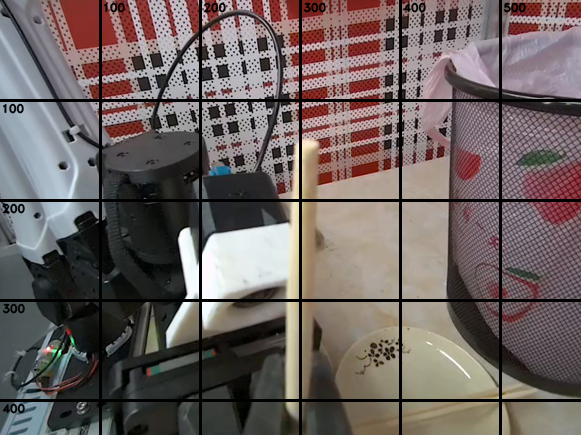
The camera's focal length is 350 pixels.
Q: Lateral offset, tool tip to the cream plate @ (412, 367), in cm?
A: 12.5 right
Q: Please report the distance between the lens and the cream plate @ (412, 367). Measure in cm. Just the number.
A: 37.0
